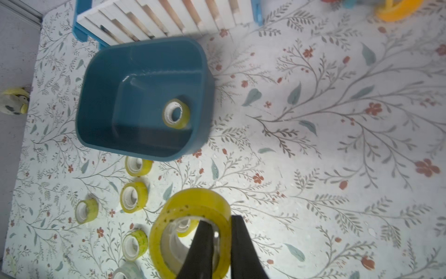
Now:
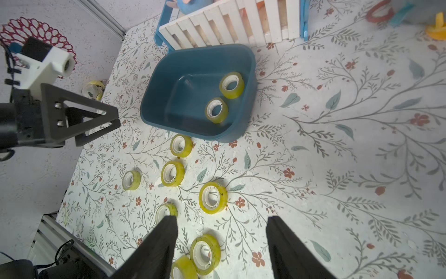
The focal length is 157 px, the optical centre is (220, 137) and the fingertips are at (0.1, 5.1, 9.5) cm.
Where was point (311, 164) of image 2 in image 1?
[279, 166]
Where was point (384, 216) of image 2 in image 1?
[348, 209]
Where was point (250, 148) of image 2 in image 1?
[216, 156]
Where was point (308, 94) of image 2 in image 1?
[268, 88]
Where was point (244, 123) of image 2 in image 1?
[206, 128]
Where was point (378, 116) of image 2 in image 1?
[337, 108]
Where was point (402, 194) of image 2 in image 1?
[362, 185]
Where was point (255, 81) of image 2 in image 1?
[211, 79]
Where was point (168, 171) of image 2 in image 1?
[128, 195]
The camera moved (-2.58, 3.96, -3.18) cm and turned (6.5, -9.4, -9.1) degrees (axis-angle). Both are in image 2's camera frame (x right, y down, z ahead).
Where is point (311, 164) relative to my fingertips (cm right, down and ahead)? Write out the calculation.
Same point in image 1: (279, 166)
Lens distortion: small
Without the rotation = (279, 166) rotated by (-6.5, 9.4, 9.1) degrees = (305, 200)
Parallax in y = 200 − 164 = 36 px
Pixels from centre = 200 − 137 = 63 px
Depth = (focal length × move down − pixels from centre × move ahead) / parallax = (157 × 3.96 − 63 × (-3.18)) / 36 = (621.72 − (-200.34)) / 36 = 822.06 / 36 = 22.8 cm
Right of the camera = (x − centre x) × depth / focal length = (311 − 220) × 22.8 / 157 = 13.2 cm
Down from the camera = (y − centre y) × depth / focal length = (164 − 137) × 22.8 / 157 = 3.9 cm
Offset = (right, down, depth) − fingertips = (13.2, 3.9, 22.8) − (0.1, 5.1, 9.5) = (13.1, -1.2, 13.3) cm
Between the fingers? no
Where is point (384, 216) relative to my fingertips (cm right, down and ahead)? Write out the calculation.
Same point in image 1: (348, 209)
Lens distortion: small
Without the rotation = (348, 209) rotated by (-6.5, 9.4, 9.1) degrees = (392, 274)
Parallax in y = 274 − 216 = 58 px
Pixels from centre = 274 − 137 = 137 px
Depth = (focal length × move down − pixels from centre × move ahead) / parallax = (157 × 3.96 − 137 × (-3.18)) / 58 = (621.72 − (-435.66)) / 58 = 1057.38 / 58 = 18.2 cm
Right of the camera ≈ 19.2 cm
Down from the camera ≈ 8.7 cm
Offset = (right, down, depth) − fingertips = (19.2, 8.7, 18.2) − (0.1, 5.1, 9.5) = (19.1, 3.6, 8.7) cm
Between the fingers? no
